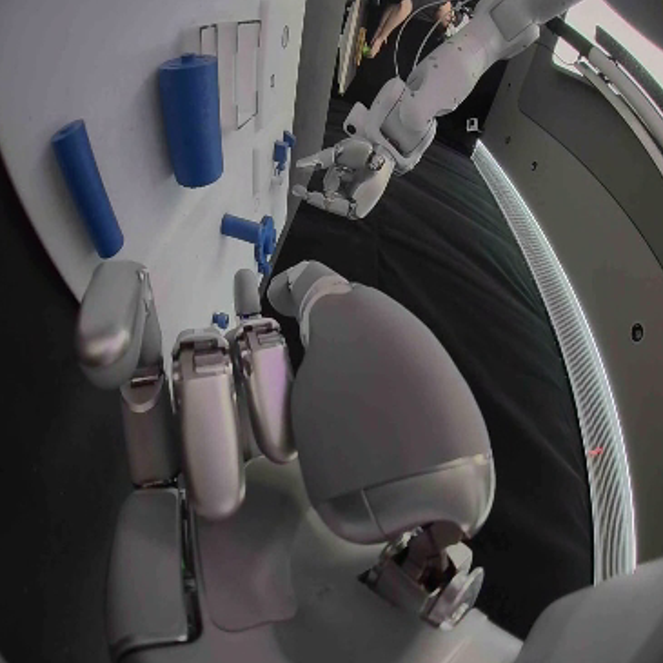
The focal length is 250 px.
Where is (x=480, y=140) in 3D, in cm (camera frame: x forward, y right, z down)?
(271.2, 218.4, -211.3)

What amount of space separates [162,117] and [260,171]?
0.177 metres

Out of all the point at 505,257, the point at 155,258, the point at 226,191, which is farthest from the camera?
the point at 505,257

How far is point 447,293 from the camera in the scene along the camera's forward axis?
114.5 centimetres

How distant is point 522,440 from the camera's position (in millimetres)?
841

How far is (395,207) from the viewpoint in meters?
1.423

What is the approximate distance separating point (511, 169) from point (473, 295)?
6.276 ft

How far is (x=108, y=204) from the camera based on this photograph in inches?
2.80

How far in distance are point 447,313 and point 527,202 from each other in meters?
1.740

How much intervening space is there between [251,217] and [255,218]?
0.018 meters

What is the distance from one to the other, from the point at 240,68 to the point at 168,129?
0.092 meters

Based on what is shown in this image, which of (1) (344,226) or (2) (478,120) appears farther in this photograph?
(2) (478,120)

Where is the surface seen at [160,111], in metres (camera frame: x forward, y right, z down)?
(0.093, -0.095, -0.098)

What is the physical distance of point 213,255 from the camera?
20.4cm

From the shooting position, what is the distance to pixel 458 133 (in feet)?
9.108

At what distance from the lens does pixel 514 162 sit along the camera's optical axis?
1.951 metres

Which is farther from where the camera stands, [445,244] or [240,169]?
[445,244]

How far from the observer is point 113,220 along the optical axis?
0.076m

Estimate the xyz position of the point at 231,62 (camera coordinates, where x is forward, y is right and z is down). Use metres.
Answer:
(0.117, -0.067, -0.147)

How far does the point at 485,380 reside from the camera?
94.4cm

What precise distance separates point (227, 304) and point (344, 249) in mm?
897

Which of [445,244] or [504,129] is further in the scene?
[504,129]

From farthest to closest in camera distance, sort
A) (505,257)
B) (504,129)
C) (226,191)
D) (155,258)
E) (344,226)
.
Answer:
(504,129)
(505,257)
(344,226)
(226,191)
(155,258)
